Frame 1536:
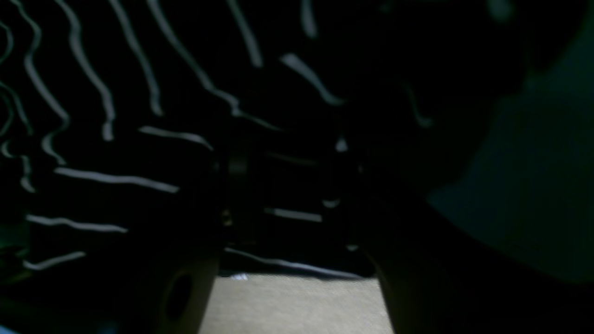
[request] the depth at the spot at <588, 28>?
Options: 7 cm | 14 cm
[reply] 7 cm
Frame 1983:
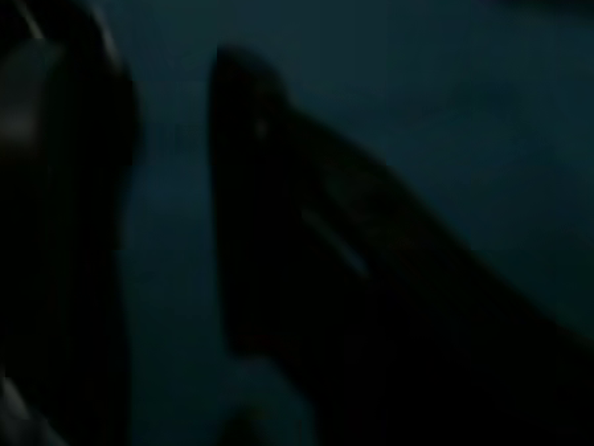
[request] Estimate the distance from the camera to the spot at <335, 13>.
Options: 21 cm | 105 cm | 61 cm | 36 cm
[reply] 21 cm
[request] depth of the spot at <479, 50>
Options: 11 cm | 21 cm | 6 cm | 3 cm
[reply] 21 cm
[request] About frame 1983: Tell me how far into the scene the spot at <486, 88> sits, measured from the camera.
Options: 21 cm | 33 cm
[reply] 21 cm
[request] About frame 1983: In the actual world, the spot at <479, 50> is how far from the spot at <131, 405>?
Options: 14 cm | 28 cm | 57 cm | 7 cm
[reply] 14 cm
